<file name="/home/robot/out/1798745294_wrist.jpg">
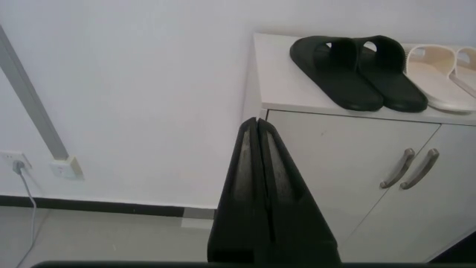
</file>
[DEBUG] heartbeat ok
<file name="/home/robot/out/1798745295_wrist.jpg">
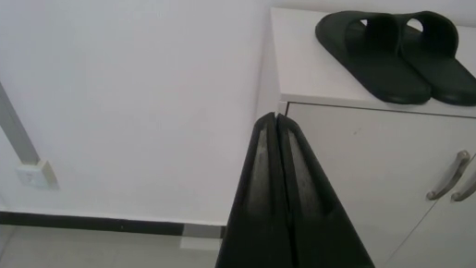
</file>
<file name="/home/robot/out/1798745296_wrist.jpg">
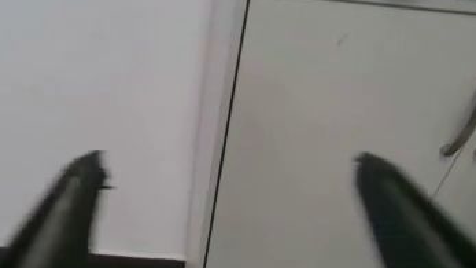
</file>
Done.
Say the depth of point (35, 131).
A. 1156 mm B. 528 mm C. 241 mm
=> B. 528 mm
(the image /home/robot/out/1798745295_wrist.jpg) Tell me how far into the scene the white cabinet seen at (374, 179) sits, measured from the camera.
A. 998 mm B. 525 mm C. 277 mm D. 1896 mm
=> C. 277 mm
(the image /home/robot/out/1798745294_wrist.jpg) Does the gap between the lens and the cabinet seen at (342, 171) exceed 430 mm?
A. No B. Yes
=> A. No
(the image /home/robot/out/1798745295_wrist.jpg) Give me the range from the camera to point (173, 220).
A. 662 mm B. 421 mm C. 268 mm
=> A. 662 mm
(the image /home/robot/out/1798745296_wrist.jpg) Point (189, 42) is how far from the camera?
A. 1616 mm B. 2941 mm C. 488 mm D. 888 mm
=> C. 488 mm
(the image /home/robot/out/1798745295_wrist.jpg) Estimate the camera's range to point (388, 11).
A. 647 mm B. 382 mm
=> B. 382 mm
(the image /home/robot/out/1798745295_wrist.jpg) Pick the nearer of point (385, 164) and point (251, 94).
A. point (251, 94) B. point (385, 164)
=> B. point (385, 164)
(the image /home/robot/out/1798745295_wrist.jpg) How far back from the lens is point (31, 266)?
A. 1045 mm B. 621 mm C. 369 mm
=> B. 621 mm
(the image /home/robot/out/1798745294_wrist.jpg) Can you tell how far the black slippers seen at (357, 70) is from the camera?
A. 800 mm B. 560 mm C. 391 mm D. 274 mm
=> D. 274 mm
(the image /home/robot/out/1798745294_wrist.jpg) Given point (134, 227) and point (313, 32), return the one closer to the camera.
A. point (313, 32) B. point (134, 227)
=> A. point (313, 32)
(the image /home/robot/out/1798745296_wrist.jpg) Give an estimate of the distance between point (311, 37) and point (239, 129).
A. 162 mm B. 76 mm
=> B. 76 mm
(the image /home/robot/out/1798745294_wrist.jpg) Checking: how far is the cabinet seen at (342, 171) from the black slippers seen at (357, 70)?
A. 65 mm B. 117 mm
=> B. 117 mm
